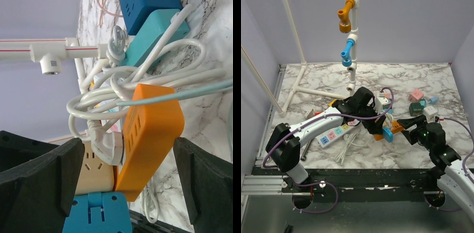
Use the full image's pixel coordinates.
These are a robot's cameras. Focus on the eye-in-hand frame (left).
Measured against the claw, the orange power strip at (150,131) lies right.
